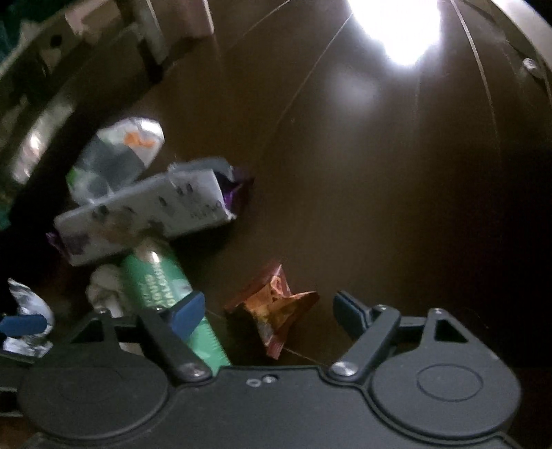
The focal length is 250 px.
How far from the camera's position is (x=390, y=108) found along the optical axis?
0.274 m

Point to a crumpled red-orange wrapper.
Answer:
(276,304)

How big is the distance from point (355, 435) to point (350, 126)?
0.290m

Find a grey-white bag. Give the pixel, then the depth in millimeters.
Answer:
[116,154], 216 millimeters

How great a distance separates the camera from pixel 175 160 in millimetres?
261

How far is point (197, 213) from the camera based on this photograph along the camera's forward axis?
176 mm

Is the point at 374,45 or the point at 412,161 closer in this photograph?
the point at 412,161

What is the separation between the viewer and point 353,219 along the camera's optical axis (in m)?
0.231

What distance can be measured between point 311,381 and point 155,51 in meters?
0.391

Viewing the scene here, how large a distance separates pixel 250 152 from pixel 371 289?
7.11 inches

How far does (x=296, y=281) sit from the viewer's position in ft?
0.710

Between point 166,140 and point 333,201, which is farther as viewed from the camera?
point 166,140

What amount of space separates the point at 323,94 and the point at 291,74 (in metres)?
0.059

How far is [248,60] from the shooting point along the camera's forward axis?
318 millimetres

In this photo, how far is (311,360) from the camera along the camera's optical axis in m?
0.195

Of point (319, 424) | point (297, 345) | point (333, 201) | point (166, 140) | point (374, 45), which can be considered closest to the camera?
point (319, 424)

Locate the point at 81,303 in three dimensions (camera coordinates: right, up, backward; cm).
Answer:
(-20.8, -7.6, -21.7)

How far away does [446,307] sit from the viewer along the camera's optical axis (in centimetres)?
19.7

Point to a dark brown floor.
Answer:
(344, 173)

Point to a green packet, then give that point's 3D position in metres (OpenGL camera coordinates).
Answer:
[161, 283], at (-0.075, -0.034, -0.163)

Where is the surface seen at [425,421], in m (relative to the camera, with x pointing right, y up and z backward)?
(0.031, -0.038, -0.034)
